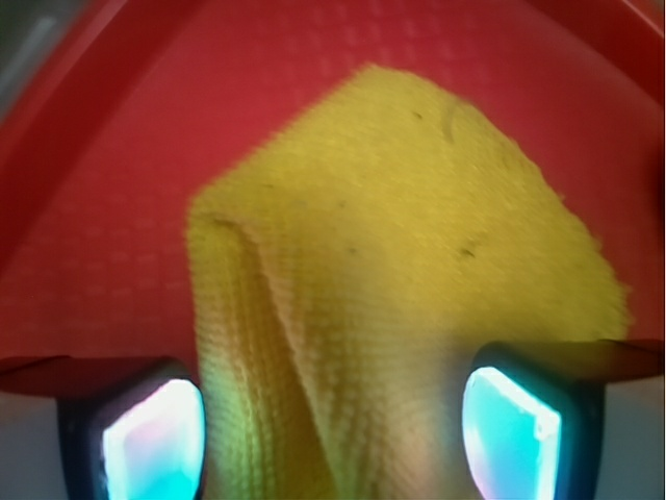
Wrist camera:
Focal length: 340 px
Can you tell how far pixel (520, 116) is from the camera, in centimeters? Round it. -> 10 cm.
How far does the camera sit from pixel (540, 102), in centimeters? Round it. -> 10 cm.
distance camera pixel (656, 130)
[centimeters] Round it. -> 9 cm.
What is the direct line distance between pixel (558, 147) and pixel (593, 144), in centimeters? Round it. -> 1 cm.
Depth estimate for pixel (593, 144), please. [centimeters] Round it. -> 9 cm.
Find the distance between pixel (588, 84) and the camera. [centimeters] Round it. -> 10 cm.
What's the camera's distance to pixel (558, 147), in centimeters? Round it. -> 10 cm.
